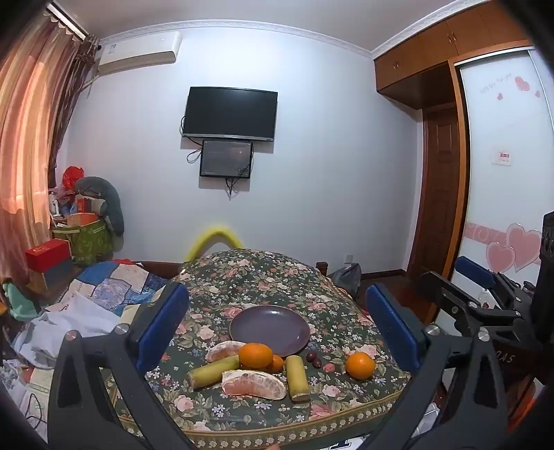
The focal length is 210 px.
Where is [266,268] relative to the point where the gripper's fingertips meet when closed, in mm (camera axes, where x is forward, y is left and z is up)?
(749, 46, -153)

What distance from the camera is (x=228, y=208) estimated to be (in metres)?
1.683

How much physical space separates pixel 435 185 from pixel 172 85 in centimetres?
269.6

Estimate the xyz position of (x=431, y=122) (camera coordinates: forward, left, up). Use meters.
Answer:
(1.708, -1.718, 1.120)

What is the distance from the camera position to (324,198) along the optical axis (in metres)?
1.851

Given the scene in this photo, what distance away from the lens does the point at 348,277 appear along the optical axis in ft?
5.545

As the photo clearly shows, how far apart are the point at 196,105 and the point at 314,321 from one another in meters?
1.629

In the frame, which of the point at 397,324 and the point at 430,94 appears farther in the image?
the point at 430,94

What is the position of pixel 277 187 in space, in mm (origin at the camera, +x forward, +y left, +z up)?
(1737, -3, 298)

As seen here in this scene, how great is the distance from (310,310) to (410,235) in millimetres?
2151

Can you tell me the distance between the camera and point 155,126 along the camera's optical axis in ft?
4.626

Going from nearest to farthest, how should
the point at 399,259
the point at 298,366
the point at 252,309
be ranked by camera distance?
the point at 298,366 → the point at 252,309 → the point at 399,259

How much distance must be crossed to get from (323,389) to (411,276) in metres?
2.337

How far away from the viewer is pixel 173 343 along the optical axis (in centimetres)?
36.8

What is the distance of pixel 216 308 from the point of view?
0.564 meters

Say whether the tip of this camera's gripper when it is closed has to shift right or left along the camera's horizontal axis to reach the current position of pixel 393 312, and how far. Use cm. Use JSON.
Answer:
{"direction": "right", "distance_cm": 5.6}

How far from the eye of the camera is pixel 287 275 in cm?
86.1

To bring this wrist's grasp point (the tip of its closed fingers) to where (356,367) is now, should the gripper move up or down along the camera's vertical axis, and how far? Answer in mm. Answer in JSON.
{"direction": "down", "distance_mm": 255}

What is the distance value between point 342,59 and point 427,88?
2.924 feet

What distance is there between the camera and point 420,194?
6.564 feet

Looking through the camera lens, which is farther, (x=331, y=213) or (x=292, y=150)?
(x=331, y=213)

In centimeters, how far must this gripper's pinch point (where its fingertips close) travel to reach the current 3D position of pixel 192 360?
36.4

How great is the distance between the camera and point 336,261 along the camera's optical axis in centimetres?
201.4

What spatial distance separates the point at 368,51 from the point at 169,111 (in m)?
2.077

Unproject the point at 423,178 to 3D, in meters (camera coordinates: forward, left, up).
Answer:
(1.930, -1.626, 0.496)

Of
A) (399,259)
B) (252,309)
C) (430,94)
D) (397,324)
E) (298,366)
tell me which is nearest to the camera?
(397,324)
